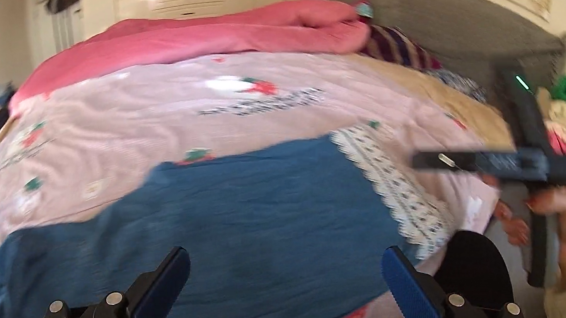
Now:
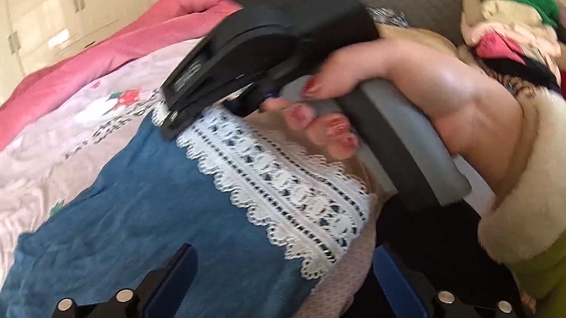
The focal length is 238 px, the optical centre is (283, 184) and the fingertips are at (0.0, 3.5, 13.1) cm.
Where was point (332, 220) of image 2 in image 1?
[437, 230]
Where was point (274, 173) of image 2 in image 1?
[409, 195]
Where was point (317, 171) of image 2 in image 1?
[433, 203]
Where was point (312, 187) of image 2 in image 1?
[429, 210]
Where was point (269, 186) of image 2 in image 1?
[404, 201]
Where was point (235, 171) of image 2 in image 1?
[385, 185]
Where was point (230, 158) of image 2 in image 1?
[385, 178]
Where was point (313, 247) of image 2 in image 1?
[425, 241]
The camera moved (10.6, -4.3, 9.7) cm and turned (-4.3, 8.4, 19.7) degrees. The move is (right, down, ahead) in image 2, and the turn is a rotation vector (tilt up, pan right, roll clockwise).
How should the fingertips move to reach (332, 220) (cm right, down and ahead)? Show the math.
In image 1: (437, 230)
Lens distortion: too large to triangulate
Depth by eye: about 14.5 cm
Right of the camera = (x - centre x) * depth / focal length = (332 - 283) * 14.5 / 238 = 3.0 cm
Down from the camera = (y - centre y) * depth / focal length = (220 - 184) * 14.5 / 238 = 2.2 cm
From the fingertips = (right, down, depth) - fingertips = (3.0, 2.2, 14.5) - (0.0, 3.5, 13.1) = (3.0, -1.3, 1.4) cm
Would the fingertips close on that exact spot? no
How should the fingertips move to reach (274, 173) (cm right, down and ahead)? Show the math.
In image 1: (409, 195)
Lens distortion: too large to triangulate
Depth by eye: about 16.7 cm
Right of the camera = (x - centre x) * depth / focal length = (274 - 283) * 16.7 / 238 = -0.6 cm
Down from the camera = (y - centre y) * depth / focal length = (173 - 184) * 16.7 / 238 = -0.8 cm
From the fingertips = (right, down, depth) - fingertips = (-0.6, -0.8, 16.7) - (0.0, 3.5, 13.1) = (-0.6, -4.3, 3.6) cm
Would the fingertips close on that exact spot? no
